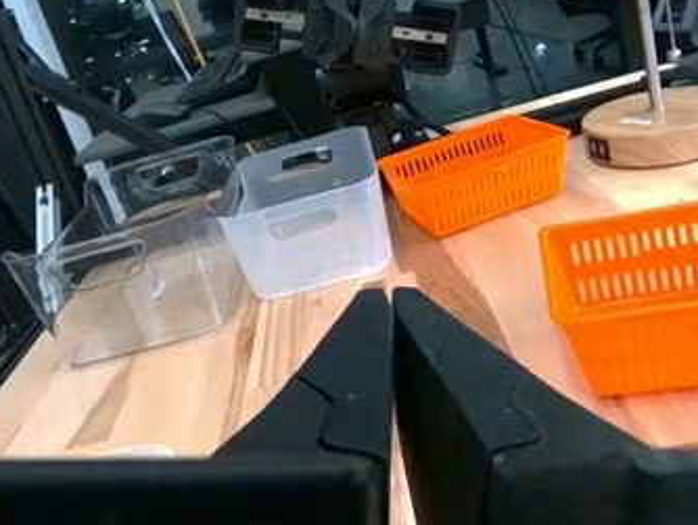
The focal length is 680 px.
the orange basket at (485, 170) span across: 6.1 inches
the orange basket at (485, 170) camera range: 23.5 inches
